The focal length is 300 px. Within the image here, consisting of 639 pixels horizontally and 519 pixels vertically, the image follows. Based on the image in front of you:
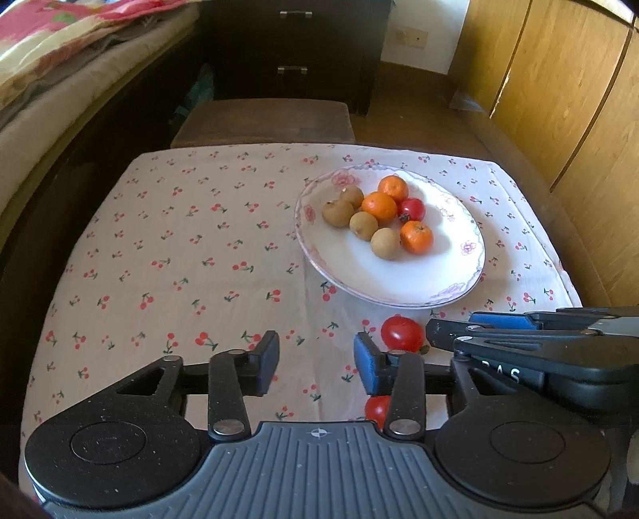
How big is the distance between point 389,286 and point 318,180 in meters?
0.129

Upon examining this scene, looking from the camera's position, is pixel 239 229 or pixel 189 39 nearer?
pixel 239 229

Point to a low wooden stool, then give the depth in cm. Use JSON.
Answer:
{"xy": [264, 120], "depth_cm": 42.7}

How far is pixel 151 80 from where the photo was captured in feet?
1.434

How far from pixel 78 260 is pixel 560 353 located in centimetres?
37.9

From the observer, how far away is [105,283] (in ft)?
0.769

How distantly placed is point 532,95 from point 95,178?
1.121 metres

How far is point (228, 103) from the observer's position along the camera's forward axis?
46.1 centimetres

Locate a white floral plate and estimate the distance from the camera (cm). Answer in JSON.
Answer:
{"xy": [419, 288], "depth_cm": 25.8}

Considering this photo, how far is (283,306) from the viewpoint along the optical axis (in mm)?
246

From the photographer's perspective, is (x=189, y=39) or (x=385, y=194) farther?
(x=189, y=39)

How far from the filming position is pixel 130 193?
1.027ft

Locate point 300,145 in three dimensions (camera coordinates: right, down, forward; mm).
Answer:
(-25, -172, 386)

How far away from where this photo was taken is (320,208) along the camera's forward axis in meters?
0.296

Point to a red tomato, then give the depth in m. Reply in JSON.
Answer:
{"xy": [412, 208], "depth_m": 0.289}

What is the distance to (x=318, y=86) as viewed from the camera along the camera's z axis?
857 millimetres

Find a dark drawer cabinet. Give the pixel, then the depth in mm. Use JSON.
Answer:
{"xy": [296, 48], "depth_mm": 736}

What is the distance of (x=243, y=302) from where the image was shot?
244 millimetres

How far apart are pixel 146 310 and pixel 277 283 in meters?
0.120

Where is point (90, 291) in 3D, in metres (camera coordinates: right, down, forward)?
(-0.220, 0.020, 0.226)

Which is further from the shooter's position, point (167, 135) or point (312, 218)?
point (167, 135)
